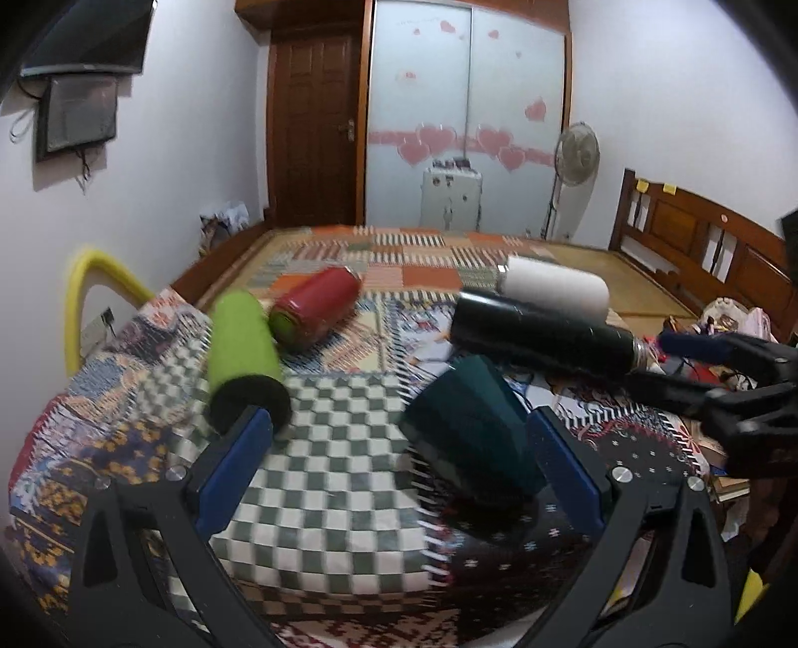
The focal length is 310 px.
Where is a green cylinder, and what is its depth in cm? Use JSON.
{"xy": [245, 372], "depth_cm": 18.0}
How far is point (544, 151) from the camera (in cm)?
187.5
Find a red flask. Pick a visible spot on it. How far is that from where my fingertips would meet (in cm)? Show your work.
Where the fingertips would meet: pixel (399, 401), depth ~ 13.1 cm
Red flask: pixel (303, 316), depth ~ 28.0 cm
Ahead = object depth - fingertip depth = 28.0 - 13.1 = 14.9 cm
Right of the fingertips ~ -9.0 cm
Down from the fingertips ~ -4.0 cm
Straight-line distance = sqrt(ahead**2 + right**2 + down**2) = sqrt(14.9**2 + (-9.0)**2 + (-4.0)**2) = 17.9 cm
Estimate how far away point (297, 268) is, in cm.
96.3
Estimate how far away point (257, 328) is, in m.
0.248
